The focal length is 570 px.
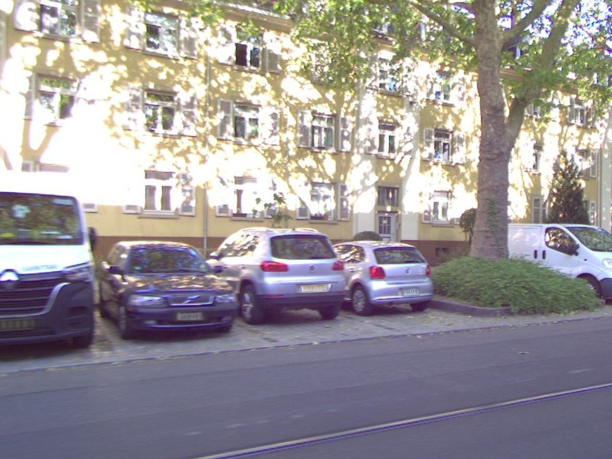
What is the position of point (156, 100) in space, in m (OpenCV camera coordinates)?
(-5.60, -4.69, 21.99)

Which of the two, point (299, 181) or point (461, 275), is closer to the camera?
point (461, 275)

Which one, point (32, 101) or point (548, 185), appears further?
point (548, 185)

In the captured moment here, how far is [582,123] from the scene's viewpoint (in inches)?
1278

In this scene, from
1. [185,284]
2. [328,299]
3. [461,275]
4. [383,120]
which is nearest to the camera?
[185,284]

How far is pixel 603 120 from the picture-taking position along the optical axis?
109ft

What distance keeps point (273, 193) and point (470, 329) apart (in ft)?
39.7

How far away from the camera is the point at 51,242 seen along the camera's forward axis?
780cm

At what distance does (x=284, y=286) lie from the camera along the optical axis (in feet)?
32.1

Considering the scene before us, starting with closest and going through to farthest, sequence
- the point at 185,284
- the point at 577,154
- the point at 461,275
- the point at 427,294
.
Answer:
the point at 185,284, the point at 427,294, the point at 461,275, the point at 577,154

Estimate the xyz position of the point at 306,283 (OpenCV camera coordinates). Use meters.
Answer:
(0.03, 0.90, 9.93)

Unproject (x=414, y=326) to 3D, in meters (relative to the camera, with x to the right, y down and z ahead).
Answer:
(1.88, 1.61, 9.68)

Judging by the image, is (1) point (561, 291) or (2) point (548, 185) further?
(2) point (548, 185)

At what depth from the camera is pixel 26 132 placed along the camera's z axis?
19.9 metres

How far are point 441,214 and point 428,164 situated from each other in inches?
113

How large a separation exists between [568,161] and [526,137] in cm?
319

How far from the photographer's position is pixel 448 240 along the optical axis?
2801 centimetres

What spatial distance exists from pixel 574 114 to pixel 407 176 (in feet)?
43.4

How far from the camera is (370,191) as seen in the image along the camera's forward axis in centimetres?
2577

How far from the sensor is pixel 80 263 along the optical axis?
765 centimetres

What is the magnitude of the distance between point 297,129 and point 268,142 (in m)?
1.44

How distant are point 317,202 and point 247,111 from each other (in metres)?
4.74

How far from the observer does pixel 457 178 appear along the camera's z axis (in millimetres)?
28343
